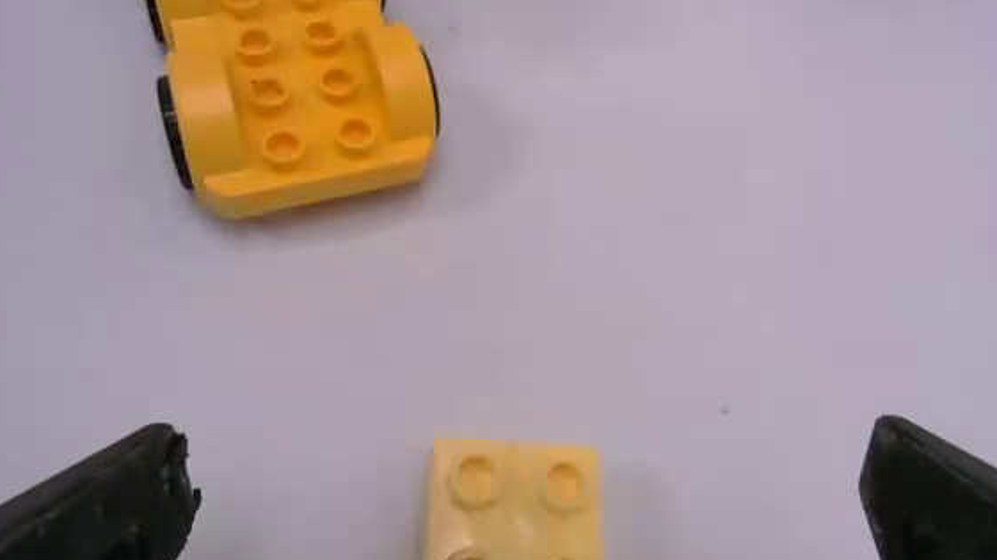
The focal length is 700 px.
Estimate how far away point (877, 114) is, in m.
0.236
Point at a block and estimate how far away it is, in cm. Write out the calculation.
Position in the image: (512, 539)
Endpoints: (427, 531), (601, 531)
Size in pixels = 601 - 427 = 174 px
True size ≈ 3.1 cm
Distance from the camera = focal length · true size / size in pixels = 700 · 3.1 / 174 = 12.5 cm
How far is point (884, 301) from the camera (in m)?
0.194
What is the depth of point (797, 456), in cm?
16.4
